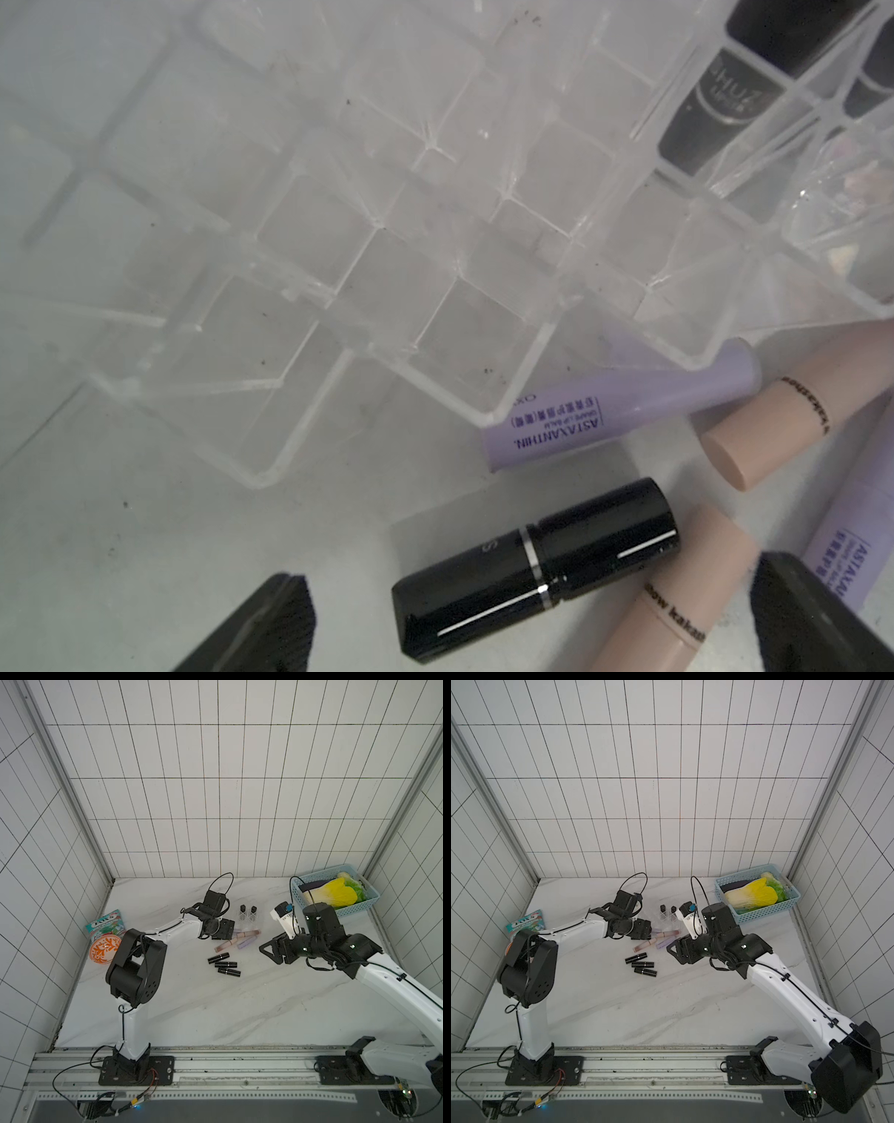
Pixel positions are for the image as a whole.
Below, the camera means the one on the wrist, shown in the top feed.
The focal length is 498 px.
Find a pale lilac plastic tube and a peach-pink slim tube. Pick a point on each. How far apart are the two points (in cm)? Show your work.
Pale lilac plastic tube: pixel (613, 413), depth: about 13.7 cm
Peach-pink slim tube: pixel (667, 622), depth: about 12.9 cm
Difference across the image: about 5.0 cm
Depth difference = 13.7 - 12.9 = 0.8 cm
Distance = sqrt(difference across the image^2 + depth difference^2) = sqrt(5.0^2 + 0.8^2) = 5.1 cm
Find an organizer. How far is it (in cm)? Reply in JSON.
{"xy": [198, 321], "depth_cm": 14.1}
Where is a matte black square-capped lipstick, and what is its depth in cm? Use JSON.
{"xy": [758, 45], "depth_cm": 10.4}
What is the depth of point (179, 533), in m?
0.136
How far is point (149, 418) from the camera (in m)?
0.138
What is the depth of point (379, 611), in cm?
13.8
